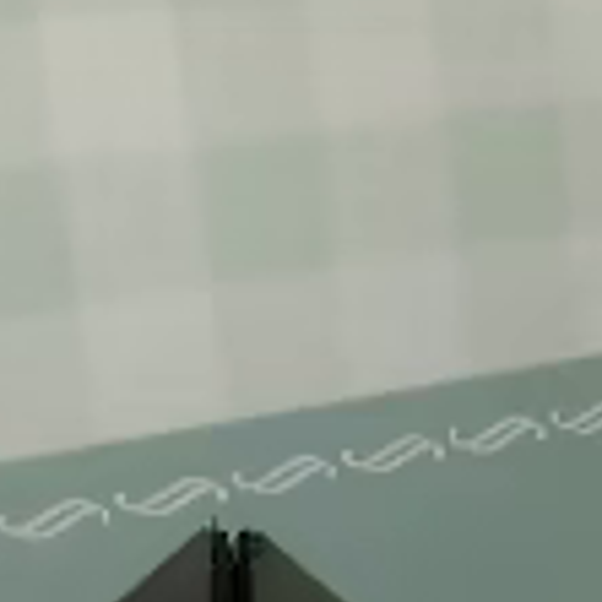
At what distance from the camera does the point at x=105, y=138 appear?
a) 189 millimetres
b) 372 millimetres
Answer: b) 372 millimetres
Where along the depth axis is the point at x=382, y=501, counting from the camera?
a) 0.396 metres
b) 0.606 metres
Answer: a) 0.396 metres
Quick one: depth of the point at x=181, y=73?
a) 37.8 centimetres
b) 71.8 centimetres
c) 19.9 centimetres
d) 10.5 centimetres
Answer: a) 37.8 centimetres
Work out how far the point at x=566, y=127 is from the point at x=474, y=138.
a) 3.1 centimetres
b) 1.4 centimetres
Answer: a) 3.1 centimetres
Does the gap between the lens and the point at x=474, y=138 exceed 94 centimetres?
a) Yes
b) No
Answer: b) No
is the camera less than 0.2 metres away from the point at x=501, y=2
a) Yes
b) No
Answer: b) No
